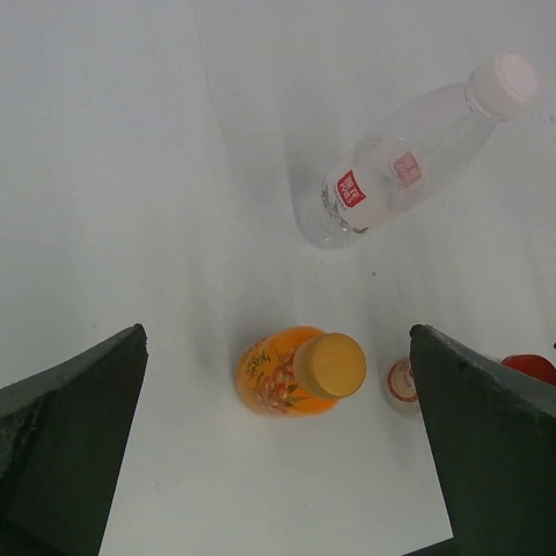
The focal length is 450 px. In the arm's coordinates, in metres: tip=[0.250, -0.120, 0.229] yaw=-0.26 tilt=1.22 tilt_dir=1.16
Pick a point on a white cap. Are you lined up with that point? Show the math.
White cap: at (505, 87)
Spot straight below the gripper: (170, 388)
Error right in the image ≈ 0.129 m
Error up in the image ≈ 0.141 m
Image right, in the arm's axes = (cos(yaw), sin(yaw)) = (cos(-0.26), sin(-0.26)) = (0.966, -0.257)
Image up, in the arm's axes = (-sin(yaw), cos(yaw)) = (0.257, 0.966)
Move = error right × image right + error up × image up = 0.129 × (0.966, -0.257) + 0.141 × (0.257, 0.966) = (0.161, 0.103) m
Target = tip + move = (0.250, -0.120) + (0.161, 0.103) = (0.411, -0.017) m
Length of the move = √(0.161² + 0.103²) = 0.191 m
Lined up (within 0.02 m)? 0.191 ≥ 0.02, so no
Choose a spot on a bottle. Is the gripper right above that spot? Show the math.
Bottle: at (410, 155)
Spot straight below the gripper: (170, 388)
Error right in the image ≈ 0.120 m
Error up in the image ≈ 0.140 m
Image right, in the arm's axes = (cos(yaw), sin(yaw)) = (cos(-0.26), sin(-0.26)) = (0.966, -0.257)
Image up, in the arm's axes = (-sin(yaw), cos(yaw)) = (0.257, 0.966)
Move = error right × image right + error up × image up = 0.120 × (0.966, -0.257) + 0.140 × (0.257, 0.966) = (0.152, 0.104) m
Target = tip + move = (0.250, -0.120) + (0.152, 0.104) = (0.402, -0.016) m
Length of the move = √(0.152² + 0.104²) = 0.184 m
Lined up (within 0.02 m)? 0.184 ≥ 0.02, so no
